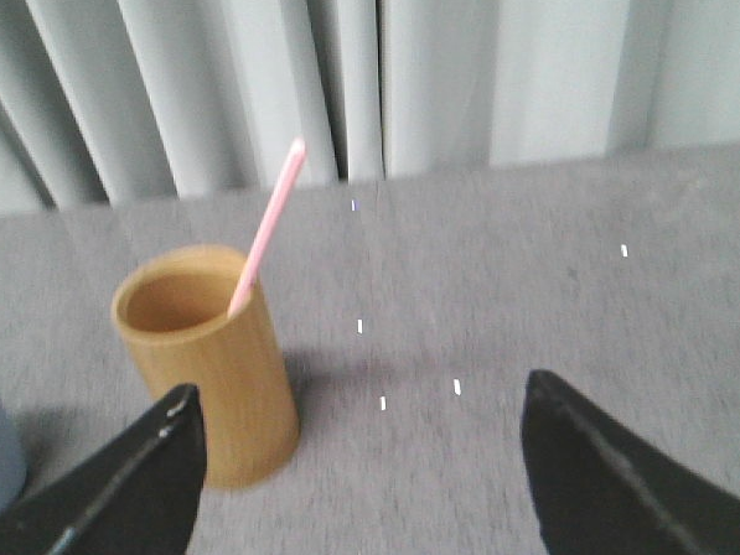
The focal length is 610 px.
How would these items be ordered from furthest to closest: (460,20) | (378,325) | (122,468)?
(460,20)
(378,325)
(122,468)

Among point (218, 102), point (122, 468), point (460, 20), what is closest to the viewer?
point (122, 468)

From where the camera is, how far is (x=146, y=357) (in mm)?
315

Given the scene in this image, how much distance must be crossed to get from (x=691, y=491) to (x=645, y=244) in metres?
0.500

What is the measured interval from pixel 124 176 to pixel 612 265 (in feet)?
1.737

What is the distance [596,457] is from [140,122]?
690 millimetres

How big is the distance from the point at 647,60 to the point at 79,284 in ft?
1.967

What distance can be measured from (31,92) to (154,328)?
0.425m

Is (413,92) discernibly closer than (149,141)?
Yes

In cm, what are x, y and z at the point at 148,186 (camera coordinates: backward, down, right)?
(-72.0, -10.8, -26.4)

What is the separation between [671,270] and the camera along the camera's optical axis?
501mm

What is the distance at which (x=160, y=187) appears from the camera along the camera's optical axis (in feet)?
2.391

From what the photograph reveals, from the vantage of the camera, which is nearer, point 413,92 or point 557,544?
point 557,544

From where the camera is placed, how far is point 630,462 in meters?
0.082

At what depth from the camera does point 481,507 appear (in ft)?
1.177

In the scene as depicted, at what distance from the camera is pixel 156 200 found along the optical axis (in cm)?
70.0

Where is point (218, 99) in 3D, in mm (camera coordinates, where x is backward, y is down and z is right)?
(-656, -193, -164)

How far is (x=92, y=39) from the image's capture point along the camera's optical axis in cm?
61.0

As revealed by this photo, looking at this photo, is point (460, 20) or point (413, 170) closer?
point (460, 20)

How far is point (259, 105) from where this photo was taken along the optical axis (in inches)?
25.24

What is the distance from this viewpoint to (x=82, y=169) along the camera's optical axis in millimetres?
707

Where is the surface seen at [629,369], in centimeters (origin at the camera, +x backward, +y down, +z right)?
(-42.5, 6.3, 17.6)

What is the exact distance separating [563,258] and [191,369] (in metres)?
0.342
